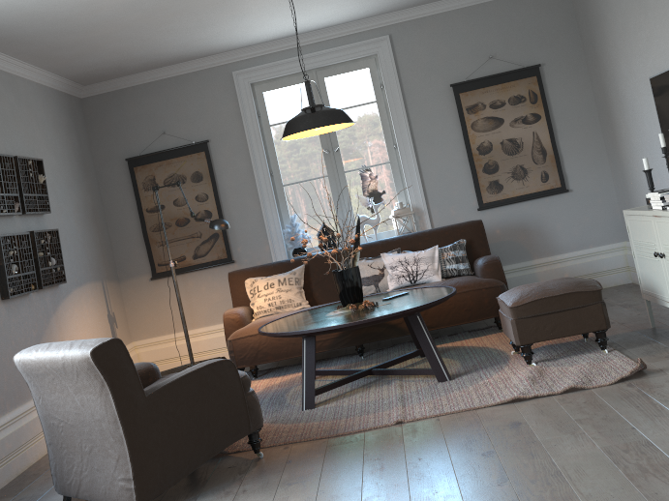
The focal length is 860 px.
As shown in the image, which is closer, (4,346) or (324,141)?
(4,346)

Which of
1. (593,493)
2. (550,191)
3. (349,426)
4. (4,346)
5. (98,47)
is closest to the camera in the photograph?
(593,493)

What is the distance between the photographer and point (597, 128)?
7528 mm

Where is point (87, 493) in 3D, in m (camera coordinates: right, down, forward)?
(-1.16, 1.14, 4.04)

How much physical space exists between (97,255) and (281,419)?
3.01 metres

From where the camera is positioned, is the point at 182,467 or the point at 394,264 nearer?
the point at 182,467

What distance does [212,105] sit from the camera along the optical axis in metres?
7.67

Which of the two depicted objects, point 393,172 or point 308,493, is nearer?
point 308,493

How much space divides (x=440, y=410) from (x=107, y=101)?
4.68m

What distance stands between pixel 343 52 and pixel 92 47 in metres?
2.29

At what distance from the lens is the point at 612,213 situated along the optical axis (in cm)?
756

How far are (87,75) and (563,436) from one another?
5.22 m

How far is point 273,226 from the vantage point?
25.2ft

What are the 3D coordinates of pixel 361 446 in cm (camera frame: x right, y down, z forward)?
(13, 94, 421)

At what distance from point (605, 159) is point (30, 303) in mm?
4888

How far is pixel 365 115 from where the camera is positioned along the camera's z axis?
7662 mm

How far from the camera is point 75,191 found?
23.3 feet

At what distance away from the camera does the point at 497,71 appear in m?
7.54

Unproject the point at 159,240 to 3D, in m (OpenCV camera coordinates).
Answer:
(-1.59, -0.09, 7.72)

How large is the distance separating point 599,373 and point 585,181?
3291 millimetres

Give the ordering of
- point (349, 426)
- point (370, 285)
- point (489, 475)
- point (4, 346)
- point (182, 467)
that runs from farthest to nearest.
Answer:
point (370, 285), point (4, 346), point (349, 426), point (182, 467), point (489, 475)

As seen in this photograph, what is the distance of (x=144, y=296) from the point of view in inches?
307

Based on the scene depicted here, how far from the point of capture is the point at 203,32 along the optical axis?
21.8 feet
